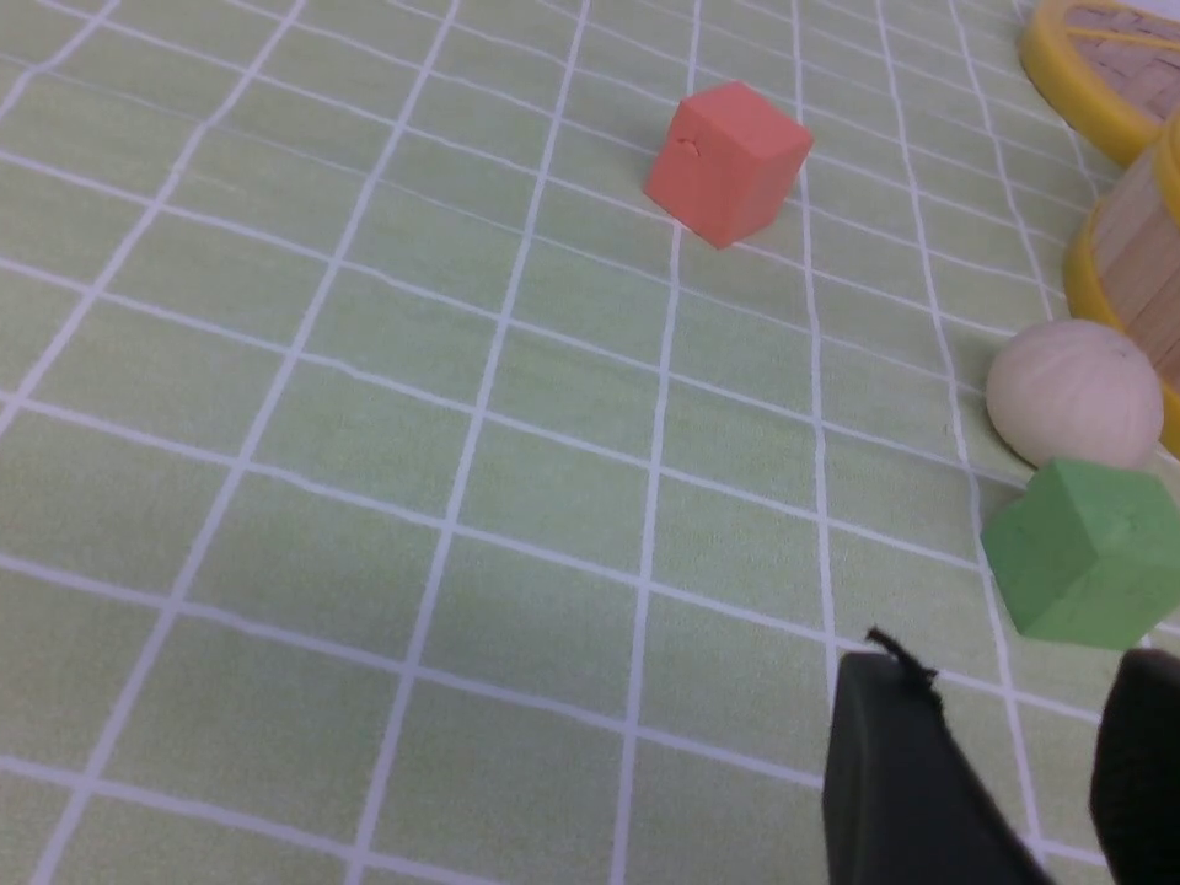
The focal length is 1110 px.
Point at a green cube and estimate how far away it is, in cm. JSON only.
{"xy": [1090, 548], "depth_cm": 26.9}
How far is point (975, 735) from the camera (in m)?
0.26
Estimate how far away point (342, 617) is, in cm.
22.9
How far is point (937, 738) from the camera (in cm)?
9.4
